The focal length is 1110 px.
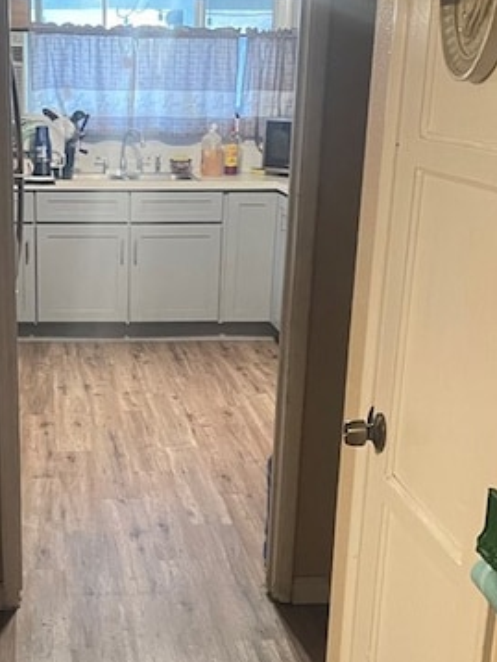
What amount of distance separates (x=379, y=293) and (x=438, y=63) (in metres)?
0.40

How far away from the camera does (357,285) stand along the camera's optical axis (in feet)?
7.13

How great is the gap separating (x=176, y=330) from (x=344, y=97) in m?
3.62

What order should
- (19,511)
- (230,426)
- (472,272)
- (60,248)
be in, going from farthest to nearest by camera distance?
1. (60,248)
2. (230,426)
3. (19,511)
4. (472,272)

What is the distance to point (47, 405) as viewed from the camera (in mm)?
5135

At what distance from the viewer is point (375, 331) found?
202 cm

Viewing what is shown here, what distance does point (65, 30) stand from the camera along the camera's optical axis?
6.86 metres

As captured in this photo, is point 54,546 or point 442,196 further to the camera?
point 54,546

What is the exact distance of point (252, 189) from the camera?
6.41 meters

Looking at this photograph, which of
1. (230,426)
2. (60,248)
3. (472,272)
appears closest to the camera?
(472,272)

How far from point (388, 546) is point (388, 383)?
0.28m

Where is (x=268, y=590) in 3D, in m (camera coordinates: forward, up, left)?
(3.29, -0.78, -0.07)

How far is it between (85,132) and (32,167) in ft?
2.01

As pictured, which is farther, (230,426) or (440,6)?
(230,426)

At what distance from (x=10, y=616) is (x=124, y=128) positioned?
14.8 feet

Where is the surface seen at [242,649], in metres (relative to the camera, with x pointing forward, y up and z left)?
(2.94, -0.86, 0.01)

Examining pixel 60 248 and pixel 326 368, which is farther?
pixel 60 248

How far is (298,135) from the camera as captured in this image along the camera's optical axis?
3.10 meters

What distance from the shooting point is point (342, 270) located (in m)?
3.14

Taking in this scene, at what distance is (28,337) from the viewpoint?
6.42 meters

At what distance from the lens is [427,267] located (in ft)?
5.89

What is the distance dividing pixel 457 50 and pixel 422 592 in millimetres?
805

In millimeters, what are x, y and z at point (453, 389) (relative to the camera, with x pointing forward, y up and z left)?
(1664, -89, -295)
